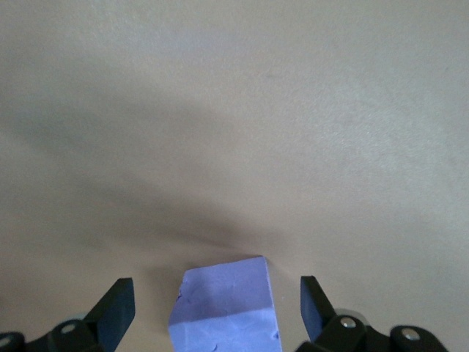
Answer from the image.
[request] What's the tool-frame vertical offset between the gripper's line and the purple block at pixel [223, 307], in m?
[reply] down by 0.011 m
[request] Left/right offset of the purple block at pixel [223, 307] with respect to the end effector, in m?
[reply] right by 0.004 m
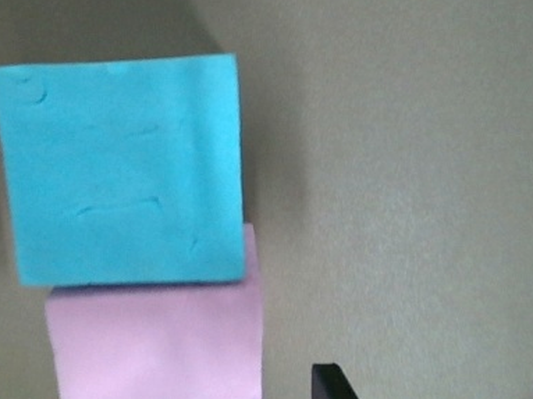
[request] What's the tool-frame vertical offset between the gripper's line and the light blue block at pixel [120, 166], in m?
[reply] up by 0.065 m
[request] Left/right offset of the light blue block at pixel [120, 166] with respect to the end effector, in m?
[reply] left by 0.007 m
